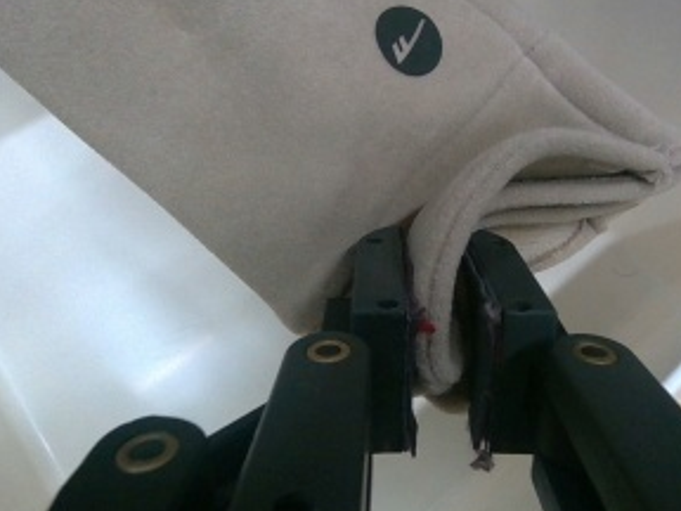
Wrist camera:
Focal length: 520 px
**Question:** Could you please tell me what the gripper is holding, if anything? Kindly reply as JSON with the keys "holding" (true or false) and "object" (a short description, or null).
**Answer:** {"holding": true, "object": "folded soft fabric item"}

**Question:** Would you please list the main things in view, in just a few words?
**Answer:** Gripper, beige-grey fabric, white surface

**Question:** Please tell me the depth of the spot located at (240, 114) as seen from the camera. Answer in cm. Return JSON.
**Answer:** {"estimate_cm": 11.4}

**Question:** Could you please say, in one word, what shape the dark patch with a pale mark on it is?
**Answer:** Round

**Question:** How far from the round dark logo located at (410, 39) is the spot located at (240, 114)? Answer in cm. Return JSON.
**Answer:** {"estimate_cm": 4.8}

**Question:** Can you tell how far the point at (604, 405) is from the camera? Answer in cm. Return JSON.
**Answer:** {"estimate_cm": 5.9}

